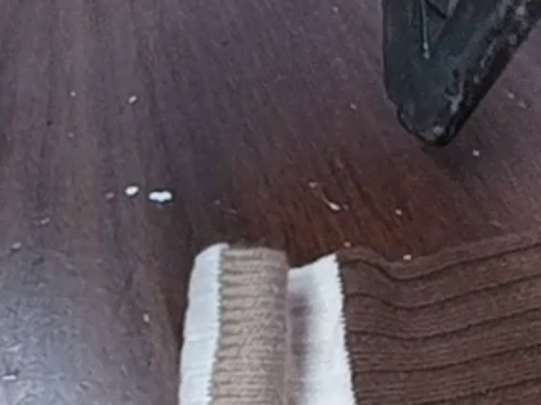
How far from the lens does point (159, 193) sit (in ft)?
0.467

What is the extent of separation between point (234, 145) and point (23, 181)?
5.2 cm

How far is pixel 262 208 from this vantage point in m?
0.138

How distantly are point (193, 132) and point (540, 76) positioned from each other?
9.1cm

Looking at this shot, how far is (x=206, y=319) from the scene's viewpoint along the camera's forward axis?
10.3 cm

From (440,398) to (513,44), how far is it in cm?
6.4

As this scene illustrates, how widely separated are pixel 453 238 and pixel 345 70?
0.054 meters

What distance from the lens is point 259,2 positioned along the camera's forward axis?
0.177 m

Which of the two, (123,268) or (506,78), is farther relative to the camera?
(506,78)

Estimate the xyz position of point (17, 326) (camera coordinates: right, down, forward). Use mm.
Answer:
(-53, 26, 126)

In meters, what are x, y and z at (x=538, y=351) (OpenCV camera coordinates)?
(0.052, 0.028, 0.115)

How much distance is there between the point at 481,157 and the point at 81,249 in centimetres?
9.2

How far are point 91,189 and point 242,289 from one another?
0.057 meters

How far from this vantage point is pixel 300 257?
0.430ft

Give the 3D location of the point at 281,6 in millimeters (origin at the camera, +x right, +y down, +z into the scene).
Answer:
(4, -56, 176)

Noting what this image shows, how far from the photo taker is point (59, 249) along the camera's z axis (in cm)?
13.6

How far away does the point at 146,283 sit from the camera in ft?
0.426

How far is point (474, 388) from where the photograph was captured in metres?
0.112

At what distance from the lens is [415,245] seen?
130 mm

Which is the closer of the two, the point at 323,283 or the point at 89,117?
the point at 323,283

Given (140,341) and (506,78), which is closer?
(140,341)
